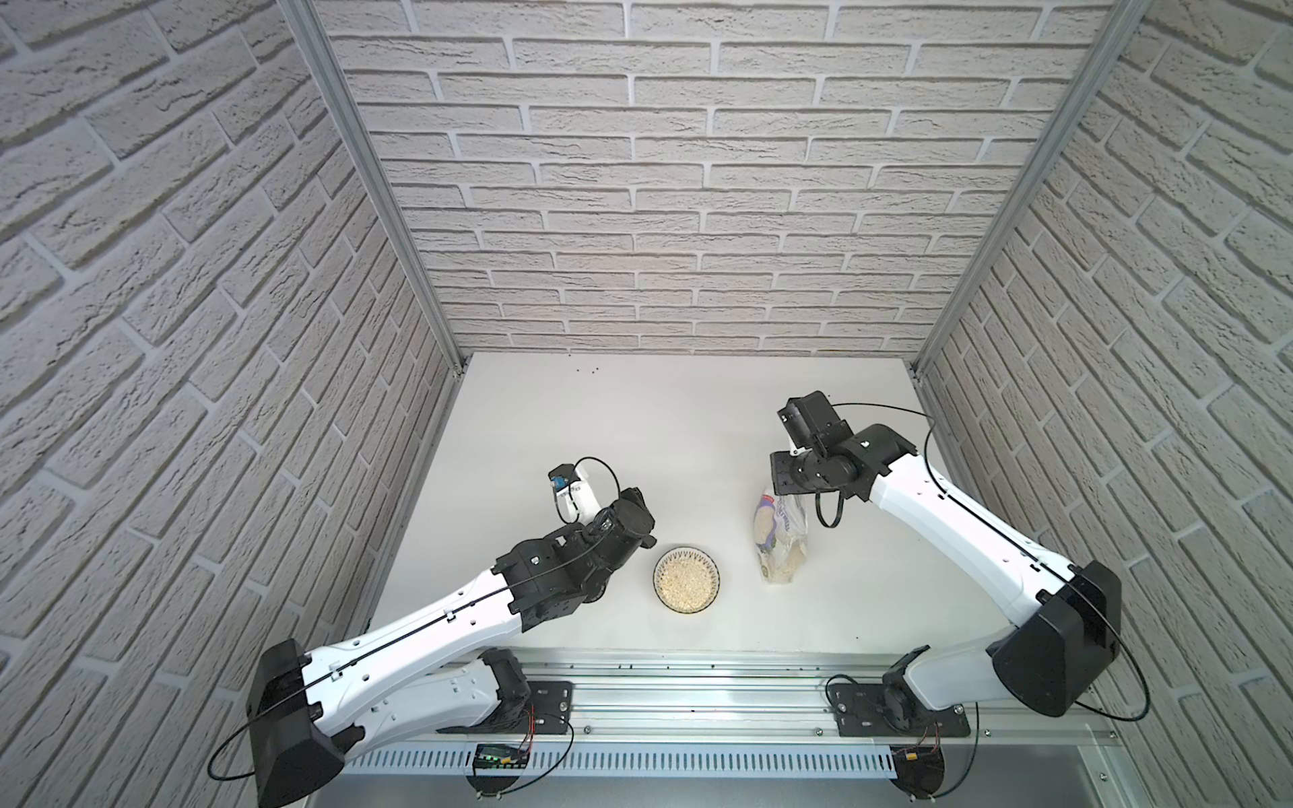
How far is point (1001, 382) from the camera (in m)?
0.98
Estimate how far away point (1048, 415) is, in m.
0.85
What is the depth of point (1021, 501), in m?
0.92
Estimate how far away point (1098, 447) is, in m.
0.75
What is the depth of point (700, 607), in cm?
80.9
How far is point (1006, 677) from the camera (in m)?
0.47
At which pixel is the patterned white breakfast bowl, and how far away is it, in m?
(686, 579), 0.827 m
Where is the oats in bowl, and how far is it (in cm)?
(686, 581), 82.7 cm
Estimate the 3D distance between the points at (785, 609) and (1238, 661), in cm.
53.9
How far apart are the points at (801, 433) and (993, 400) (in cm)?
61.4
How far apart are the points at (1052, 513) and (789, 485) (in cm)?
50.5
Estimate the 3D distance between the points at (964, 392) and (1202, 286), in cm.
50.8
